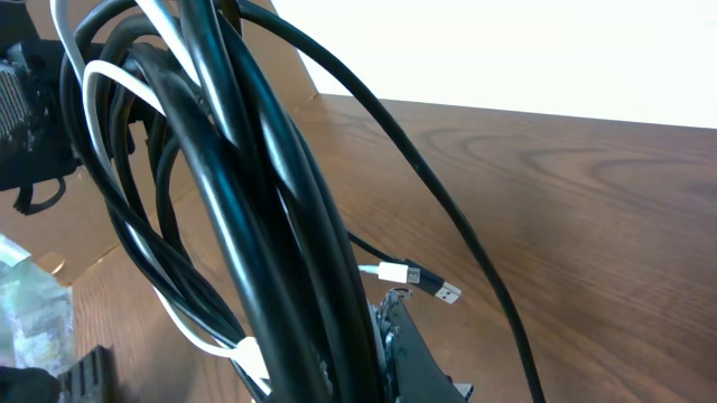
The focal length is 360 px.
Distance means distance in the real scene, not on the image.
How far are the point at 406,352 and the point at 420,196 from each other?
49.9 centimetres

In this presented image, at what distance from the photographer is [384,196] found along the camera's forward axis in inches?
23.34

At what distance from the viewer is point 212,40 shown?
0.06 metres

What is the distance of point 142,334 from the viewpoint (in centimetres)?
58.9

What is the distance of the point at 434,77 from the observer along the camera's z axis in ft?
2.29

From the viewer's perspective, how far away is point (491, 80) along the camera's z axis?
0.61 meters

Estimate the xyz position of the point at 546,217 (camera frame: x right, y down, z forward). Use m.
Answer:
(0.229, 0.022, 0.433)

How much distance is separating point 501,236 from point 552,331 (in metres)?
0.13

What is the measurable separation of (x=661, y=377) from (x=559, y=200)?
0.698ft

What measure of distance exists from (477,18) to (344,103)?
454 mm

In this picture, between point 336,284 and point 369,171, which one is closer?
point 336,284

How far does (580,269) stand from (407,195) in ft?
0.86

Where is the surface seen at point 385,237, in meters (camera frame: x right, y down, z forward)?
(0.044, 0.055, 0.521)

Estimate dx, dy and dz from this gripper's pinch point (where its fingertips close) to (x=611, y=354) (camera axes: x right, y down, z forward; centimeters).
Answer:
(21.6, 9.6, 20.9)

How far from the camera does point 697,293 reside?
12.20 inches

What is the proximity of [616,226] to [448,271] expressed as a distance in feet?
0.60

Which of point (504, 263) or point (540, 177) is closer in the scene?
point (504, 263)

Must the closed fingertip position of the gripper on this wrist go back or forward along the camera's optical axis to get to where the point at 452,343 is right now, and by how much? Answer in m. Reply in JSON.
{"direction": "forward", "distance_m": 0.274}

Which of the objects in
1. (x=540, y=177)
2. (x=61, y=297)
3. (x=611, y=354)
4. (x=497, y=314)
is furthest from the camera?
(x=61, y=297)

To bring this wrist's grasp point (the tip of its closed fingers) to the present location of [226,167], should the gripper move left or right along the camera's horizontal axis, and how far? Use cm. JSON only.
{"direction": "left", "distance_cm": 2.0}

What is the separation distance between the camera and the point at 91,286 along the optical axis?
789 mm

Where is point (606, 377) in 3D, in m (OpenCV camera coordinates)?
(0.205, 0.146, 0.293)

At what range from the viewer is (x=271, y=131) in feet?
0.20

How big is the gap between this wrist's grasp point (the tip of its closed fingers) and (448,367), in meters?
0.30

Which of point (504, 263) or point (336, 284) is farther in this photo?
point (504, 263)

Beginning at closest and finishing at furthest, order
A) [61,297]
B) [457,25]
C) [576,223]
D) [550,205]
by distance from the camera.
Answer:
[576,223] < [550,205] < [457,25] < [61,297]

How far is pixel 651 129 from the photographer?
0.46m
